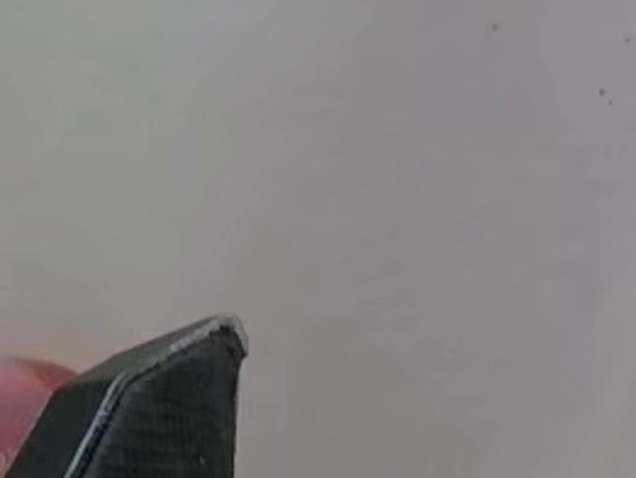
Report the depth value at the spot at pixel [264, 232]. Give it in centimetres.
approx. 22.1 centimetres
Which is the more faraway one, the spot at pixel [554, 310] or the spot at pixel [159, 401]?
the spot at pixel [554, 310]
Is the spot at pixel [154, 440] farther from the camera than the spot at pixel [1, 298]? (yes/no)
no
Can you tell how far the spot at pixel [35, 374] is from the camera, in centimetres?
approx. 22.5 centimetres
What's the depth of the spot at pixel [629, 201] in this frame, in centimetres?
approx. 19.5 centimetres
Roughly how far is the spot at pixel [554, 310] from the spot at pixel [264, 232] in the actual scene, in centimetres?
approx. 6.8 centimetres
